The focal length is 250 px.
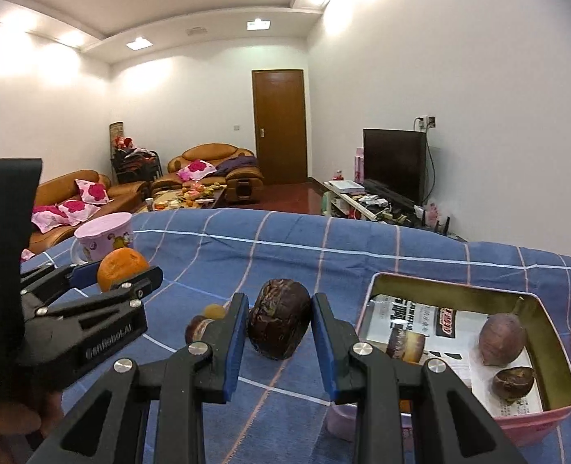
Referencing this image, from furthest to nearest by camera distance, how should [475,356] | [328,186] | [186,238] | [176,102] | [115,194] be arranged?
[176,102]
[115,194]
[328,186]
[186,238]
[475,356]

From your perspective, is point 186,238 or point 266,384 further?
point 186,238

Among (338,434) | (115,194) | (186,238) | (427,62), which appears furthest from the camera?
(115,194)

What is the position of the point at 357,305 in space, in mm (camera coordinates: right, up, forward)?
(77, -78, 256)

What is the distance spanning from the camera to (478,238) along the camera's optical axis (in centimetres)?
104.7

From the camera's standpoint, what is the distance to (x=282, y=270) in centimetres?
30.3

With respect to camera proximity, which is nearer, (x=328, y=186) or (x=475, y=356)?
(x=475, y=356)

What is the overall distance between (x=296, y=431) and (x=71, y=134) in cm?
431.9

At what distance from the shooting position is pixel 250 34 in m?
3.31

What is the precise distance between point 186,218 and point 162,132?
13.946 ft

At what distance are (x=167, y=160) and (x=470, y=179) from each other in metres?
4.30

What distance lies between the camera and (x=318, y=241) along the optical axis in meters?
0.31

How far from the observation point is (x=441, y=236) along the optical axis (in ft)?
0.88

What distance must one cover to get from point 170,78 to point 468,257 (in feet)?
15.59

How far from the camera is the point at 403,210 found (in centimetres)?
143.3

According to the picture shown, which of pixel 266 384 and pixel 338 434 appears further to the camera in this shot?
pixel 266 384

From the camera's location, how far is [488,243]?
9.67 inches

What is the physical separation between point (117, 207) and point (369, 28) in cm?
318.5

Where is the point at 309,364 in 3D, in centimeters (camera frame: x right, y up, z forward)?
(2.1, -11.1, 19.2)

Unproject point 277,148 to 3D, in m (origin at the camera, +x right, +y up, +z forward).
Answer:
(-0.126, 1.451, 4.236)

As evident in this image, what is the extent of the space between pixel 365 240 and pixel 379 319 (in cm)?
9.9

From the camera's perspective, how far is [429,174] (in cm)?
140.3

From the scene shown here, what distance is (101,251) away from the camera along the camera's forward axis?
0.29m
